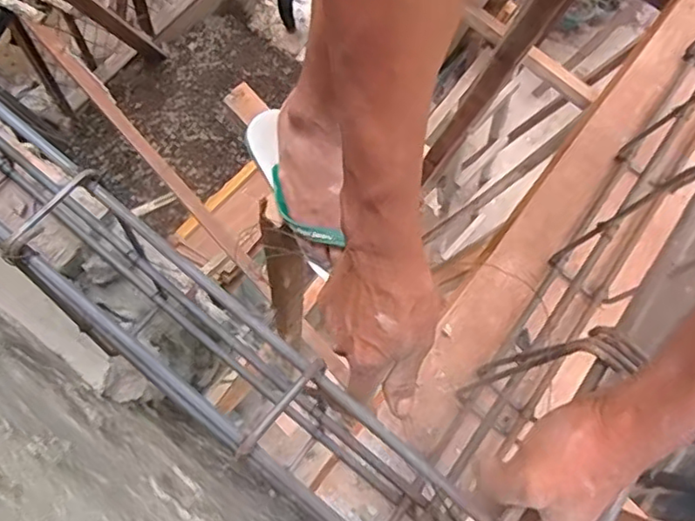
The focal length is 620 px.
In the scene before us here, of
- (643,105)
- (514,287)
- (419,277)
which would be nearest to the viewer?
(419,277)

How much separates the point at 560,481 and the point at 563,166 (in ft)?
1.474

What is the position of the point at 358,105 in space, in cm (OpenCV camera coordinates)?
(0.7, -9.4, 37.4)

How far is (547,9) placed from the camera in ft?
3.224

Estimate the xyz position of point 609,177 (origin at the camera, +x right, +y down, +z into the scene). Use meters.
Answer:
(0.293, -0.095, 0.733)

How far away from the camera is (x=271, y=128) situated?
2.440 ft

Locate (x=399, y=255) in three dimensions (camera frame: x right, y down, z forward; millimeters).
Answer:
(33, -4, 407)

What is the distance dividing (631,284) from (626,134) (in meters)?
0.193

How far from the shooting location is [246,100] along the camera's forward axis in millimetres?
778

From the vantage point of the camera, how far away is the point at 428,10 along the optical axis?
351 millimetres

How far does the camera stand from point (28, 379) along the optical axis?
1.667 feet

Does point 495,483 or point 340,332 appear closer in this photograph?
point 495,483

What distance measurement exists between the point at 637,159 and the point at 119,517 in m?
0.634

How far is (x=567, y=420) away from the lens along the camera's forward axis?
38.5cm

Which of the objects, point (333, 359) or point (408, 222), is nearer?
point (408, 222)

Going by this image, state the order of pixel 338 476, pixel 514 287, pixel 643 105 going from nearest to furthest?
pixel 338 476
pixel 514 287
pixel 643 105

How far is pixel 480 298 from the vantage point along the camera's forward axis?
684 mm

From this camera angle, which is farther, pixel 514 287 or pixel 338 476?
pixel 514 287

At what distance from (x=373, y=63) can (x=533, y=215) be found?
422 mm

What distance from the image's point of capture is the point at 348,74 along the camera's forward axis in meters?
0.370

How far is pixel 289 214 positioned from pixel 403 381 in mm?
325

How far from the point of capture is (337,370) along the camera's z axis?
181.0cm

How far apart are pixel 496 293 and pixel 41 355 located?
46.3cm
